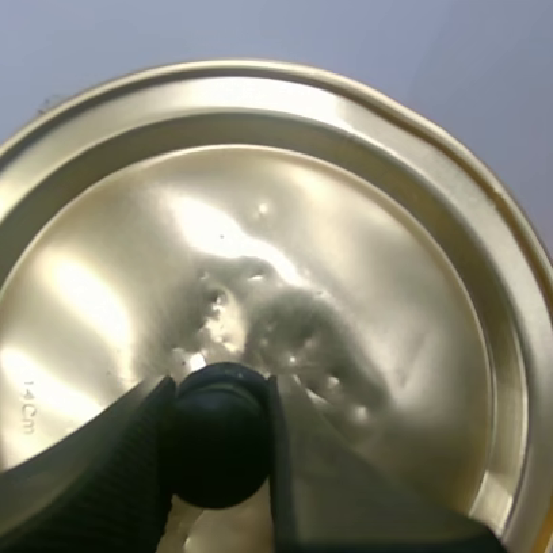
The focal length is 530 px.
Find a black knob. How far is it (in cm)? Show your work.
Pixel: (221, 435)
Opposite edges: (216, 363), (216, 508)
Size in pixels = 508 - 363 = 145 px
Physical size ~ 3.4 cm
Distance = focal length * physical size / size in pixels = 530 * 3.4 / 145 = 12.4 cm
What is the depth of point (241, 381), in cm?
12.7
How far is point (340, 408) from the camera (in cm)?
14.7
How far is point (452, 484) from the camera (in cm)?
14.0
